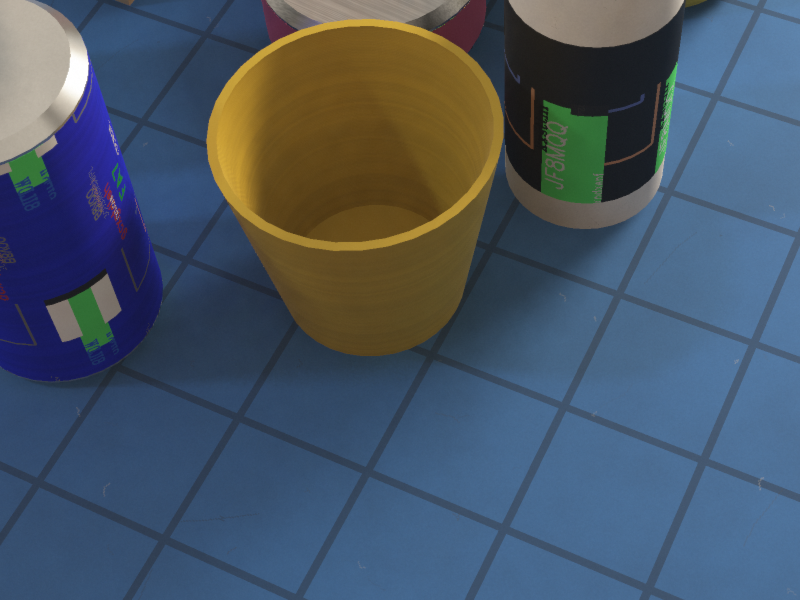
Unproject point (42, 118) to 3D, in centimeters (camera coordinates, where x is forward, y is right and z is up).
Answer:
(42.7, -9.8, 5.0)

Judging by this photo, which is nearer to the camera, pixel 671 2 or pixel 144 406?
pixel 671 2

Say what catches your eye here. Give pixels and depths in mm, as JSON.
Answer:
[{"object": "cup", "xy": [360, 174], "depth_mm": 539}]

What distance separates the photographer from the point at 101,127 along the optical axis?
1.489 feet

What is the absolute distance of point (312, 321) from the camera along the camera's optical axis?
1.662 ft

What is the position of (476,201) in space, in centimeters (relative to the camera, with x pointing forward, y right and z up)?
(45.8, 2.3, 2.9)

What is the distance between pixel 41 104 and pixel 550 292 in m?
0.188

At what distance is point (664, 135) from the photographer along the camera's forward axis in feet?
1.723

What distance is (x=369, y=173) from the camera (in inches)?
21.23

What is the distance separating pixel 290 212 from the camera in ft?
1.743

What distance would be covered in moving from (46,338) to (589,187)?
0.608ft

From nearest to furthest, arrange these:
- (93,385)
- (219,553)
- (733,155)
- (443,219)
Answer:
(443,219) < (219,553) < (93,385) < (733,155)

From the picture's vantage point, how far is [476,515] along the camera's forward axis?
48.7 cm

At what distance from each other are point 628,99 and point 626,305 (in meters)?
0.075

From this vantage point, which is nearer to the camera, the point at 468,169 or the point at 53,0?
the point at 468,169

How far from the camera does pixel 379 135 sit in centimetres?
52.6

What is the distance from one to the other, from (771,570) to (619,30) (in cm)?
16.9

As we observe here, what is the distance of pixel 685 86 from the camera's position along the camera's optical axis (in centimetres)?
57.7
